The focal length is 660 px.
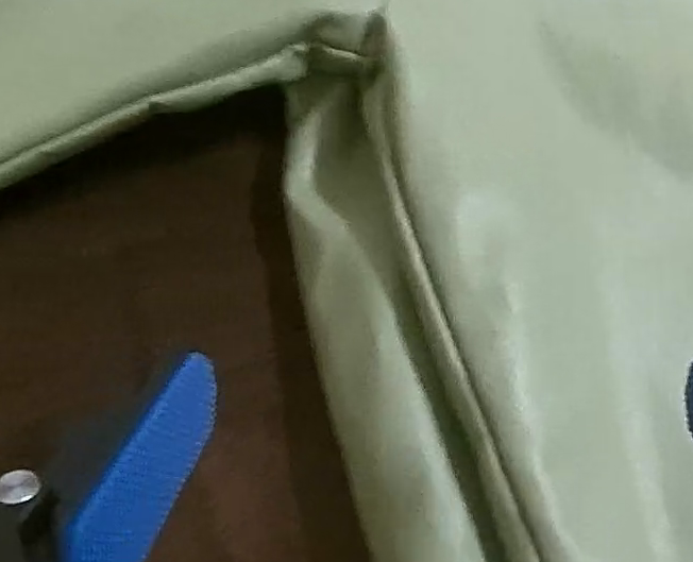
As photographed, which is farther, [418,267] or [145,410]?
[418,267]

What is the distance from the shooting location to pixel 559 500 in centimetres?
15.8

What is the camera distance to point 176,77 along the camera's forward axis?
7.76 inches

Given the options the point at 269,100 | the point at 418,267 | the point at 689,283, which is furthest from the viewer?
the point at 269,100

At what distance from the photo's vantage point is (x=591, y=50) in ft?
0.771

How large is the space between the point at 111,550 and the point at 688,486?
0.168 meters

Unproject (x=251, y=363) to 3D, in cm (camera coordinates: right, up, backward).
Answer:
(-3.1, -2.7, -20.9)

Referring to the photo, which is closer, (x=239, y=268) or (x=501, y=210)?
(x=501, y=210)

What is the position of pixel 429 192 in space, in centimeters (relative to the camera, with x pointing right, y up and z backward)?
(2.3, 2.5, -18.1)

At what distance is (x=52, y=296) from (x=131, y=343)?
0.035 metres

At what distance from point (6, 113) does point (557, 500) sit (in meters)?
0.214

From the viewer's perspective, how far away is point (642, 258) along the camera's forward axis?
0.672ft

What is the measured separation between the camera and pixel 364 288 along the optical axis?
19.2 cm

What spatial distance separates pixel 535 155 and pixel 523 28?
63mm

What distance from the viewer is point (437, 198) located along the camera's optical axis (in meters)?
0.181

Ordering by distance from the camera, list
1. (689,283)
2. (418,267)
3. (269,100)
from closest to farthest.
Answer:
(418,267)
(689,283)
(269,100)

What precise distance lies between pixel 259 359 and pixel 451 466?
0.072 m

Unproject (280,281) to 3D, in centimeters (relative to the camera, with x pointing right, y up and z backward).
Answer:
(-2.2, 0.0, -21.9)

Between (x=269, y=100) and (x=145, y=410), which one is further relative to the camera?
(x=269, y=100)

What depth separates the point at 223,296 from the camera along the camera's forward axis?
0.712 feet

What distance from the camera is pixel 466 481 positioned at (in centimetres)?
16.9

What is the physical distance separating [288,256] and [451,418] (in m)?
0.081

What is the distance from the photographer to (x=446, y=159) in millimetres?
185
